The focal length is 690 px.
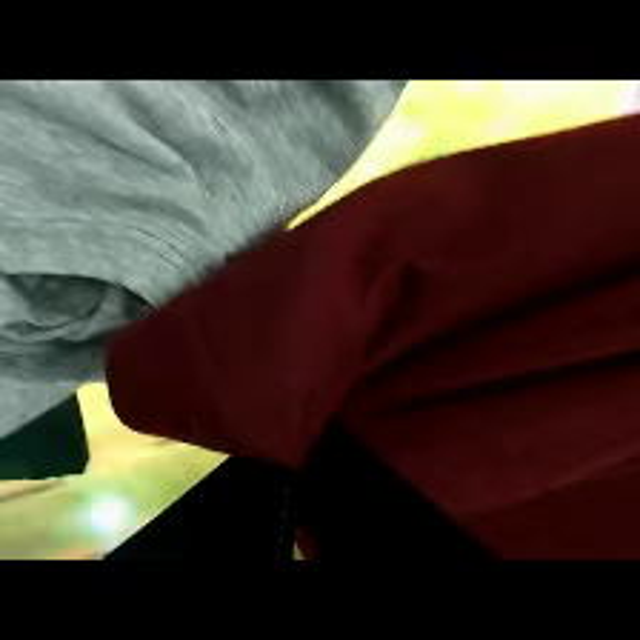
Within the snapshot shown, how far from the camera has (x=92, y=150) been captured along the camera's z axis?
186 millimetres

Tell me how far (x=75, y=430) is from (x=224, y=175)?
12.9 cm

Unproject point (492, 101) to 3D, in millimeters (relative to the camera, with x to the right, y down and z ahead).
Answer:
(64, -76, 227)

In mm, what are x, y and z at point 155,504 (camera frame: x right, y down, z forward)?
(-59, 72, 286)

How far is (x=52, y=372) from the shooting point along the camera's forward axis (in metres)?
0.231

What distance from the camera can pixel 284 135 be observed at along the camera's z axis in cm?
20.3

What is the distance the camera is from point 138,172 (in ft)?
0.626

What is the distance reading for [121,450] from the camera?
277 millimetres

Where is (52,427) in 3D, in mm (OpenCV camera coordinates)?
(-95, 37, 267)

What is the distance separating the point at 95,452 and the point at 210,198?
13.0 centimetres

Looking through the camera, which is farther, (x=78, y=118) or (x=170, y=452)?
(x=170, y=452)

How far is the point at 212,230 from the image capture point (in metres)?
0.203

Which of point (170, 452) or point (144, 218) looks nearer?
point (144, 218)

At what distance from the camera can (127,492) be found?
0.284 m

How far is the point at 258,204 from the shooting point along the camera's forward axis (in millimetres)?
206

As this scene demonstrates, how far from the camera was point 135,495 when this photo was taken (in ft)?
0.932

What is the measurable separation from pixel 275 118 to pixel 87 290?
7.7 centimetres

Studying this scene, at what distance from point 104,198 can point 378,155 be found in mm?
95

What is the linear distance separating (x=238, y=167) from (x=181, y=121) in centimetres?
2.2

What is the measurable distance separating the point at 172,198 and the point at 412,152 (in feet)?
0.286
